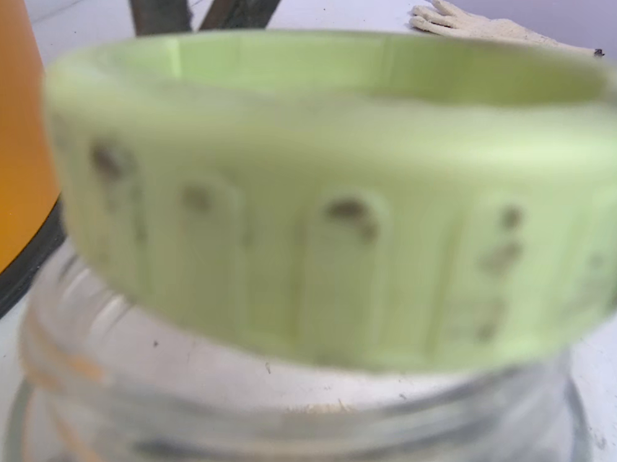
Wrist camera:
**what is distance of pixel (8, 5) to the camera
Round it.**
15 cm

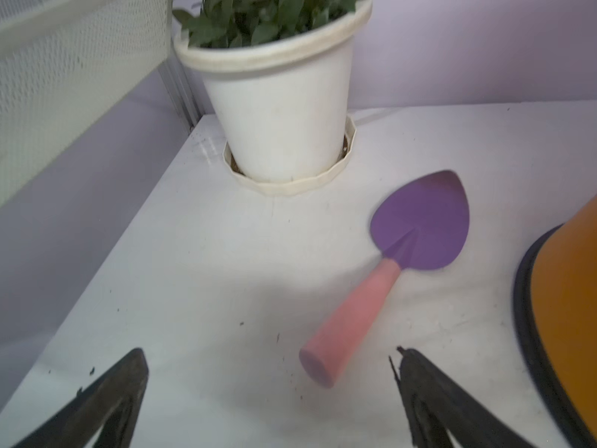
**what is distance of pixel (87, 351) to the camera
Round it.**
20 cm

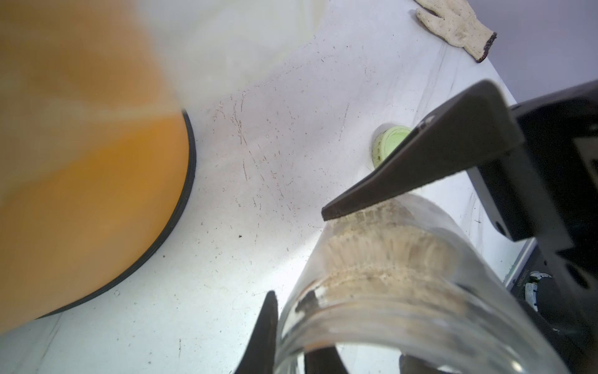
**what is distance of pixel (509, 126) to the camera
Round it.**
6 cm

